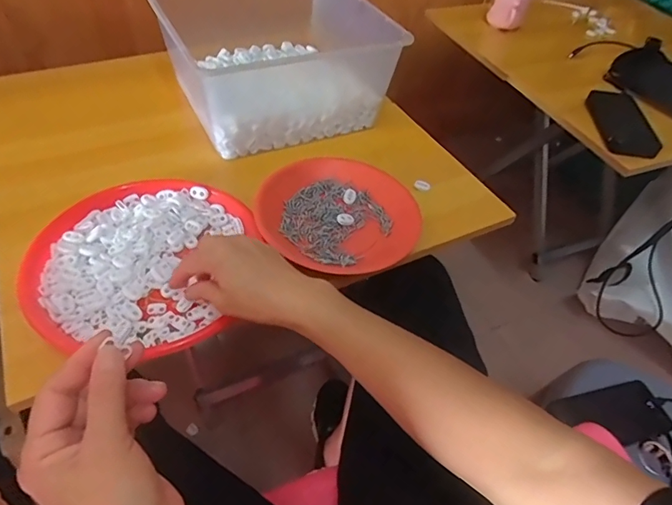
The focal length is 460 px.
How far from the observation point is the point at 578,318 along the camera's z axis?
1.128 metres

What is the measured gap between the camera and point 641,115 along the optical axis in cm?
75.5

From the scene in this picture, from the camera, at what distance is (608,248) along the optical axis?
3.800ft

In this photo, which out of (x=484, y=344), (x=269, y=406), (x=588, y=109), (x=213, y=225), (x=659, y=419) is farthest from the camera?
(x=484, y=344)

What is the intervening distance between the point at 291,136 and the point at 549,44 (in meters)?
0.613

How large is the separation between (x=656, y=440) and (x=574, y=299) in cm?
54.9

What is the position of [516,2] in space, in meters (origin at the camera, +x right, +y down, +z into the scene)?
(0.353, -0.488, 0.915)

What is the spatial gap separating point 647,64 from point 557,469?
31.56 inches

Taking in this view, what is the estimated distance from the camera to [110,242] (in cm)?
49.4

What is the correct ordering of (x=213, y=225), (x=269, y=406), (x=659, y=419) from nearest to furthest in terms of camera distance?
(x=213, y=225) → (x=659, y=419) → (x=269, y=406)

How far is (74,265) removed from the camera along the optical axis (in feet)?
1.551

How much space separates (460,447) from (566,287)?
929 mm

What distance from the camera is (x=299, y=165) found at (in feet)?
1.974

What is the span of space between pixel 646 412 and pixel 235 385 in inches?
26.38

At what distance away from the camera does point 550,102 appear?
80.1cm

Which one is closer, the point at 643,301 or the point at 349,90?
the point at 349,90

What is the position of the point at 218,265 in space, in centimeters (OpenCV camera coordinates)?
(-10.2, 1.1, 39.6)

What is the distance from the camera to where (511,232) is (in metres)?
1.147

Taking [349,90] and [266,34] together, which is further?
[266,34]

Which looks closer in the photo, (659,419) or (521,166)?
(659,419)

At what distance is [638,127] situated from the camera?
753 millimetres

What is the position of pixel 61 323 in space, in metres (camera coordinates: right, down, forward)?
(-0.264, 0.068, 0.437)

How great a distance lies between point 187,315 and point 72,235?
0.162m
